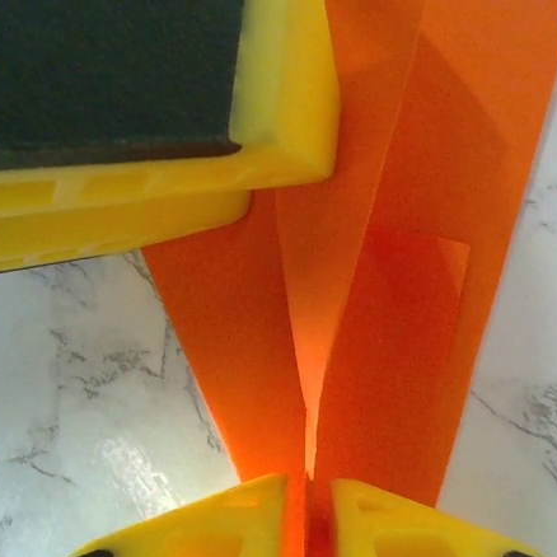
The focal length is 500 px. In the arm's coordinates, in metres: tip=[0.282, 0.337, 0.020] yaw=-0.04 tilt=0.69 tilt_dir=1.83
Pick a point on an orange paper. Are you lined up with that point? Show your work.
Orange paper: at (328, 314)
Spot straight below the gripper: (312, 501)
Gap right in the picture: about 0.005 m
Gap up in the picture: about 0.035 m
Picture right, in the arm's axes = (cos(yaw), sin(yaw)) = (cos(-0.04), sin(-0.04)) = (0.999, -0.040)
Picture up, in the arm's axes = (-sin(yaw), cos(yaw)) = (0.040, 0.999)
Move = gap right * picture right + gap up * picture up = 0.005 * (0.999, -0.040) + 0.035 * (0.040, 0.999) = (0.006, 0.035) m
New position = tip + move = (0.282, 0.337) + (0.006, 0.035) = (0.288, 0.372) m
Distance to move = sqrt(0.006^2 + 0.035^2) = 0.036 m
Lined up (within 0.02 m)? 0.036 >= 0.02, so no
